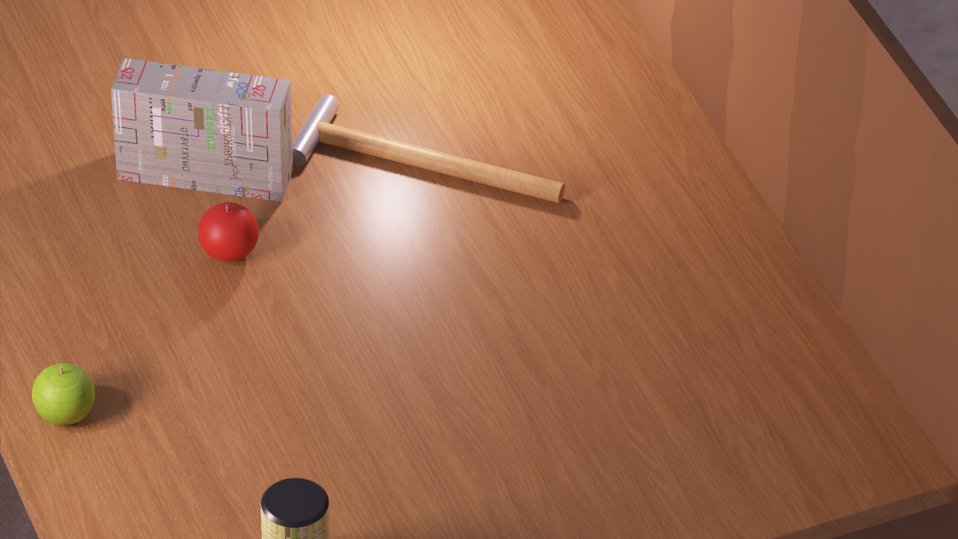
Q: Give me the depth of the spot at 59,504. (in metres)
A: 4.43 m
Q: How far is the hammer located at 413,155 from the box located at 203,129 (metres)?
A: 0.27 m
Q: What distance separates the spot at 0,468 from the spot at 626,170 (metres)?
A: 1.08 m
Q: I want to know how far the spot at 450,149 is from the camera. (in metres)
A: 4.88 m
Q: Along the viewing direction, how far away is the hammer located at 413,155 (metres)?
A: 4.84 m
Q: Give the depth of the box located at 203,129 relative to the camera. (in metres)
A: 4.75 m
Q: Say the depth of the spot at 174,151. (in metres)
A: 4.78 m
